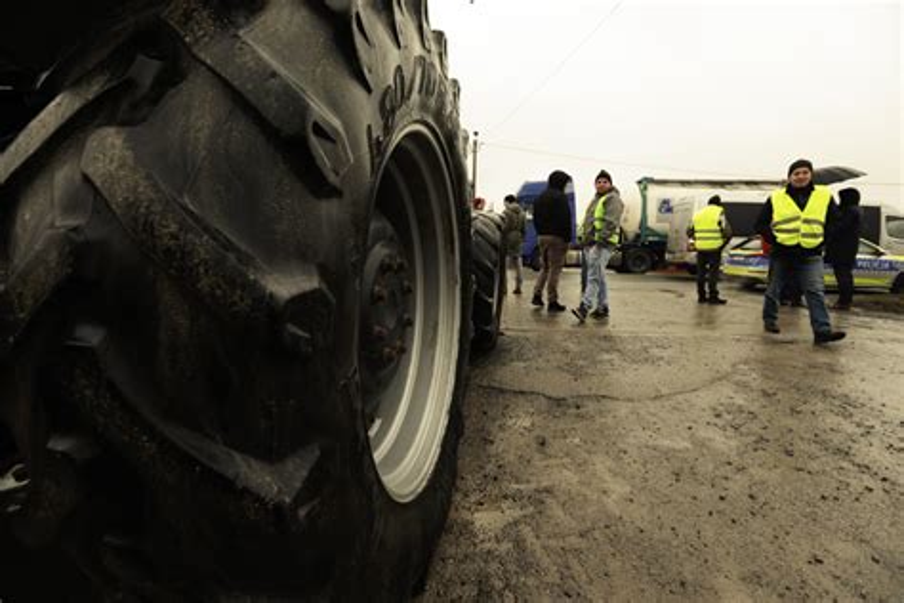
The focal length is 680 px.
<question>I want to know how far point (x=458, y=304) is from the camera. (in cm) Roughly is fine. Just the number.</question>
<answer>234</answer>
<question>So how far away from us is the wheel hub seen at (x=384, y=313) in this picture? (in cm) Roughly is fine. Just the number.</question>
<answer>194</answer>
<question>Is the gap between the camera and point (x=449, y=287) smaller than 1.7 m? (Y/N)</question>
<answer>N</answer>
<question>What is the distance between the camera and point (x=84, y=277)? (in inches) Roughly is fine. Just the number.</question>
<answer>54</answer>
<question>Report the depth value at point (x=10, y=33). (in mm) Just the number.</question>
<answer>1637</answer>
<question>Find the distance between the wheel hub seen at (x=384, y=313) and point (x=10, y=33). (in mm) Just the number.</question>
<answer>1150</answer>
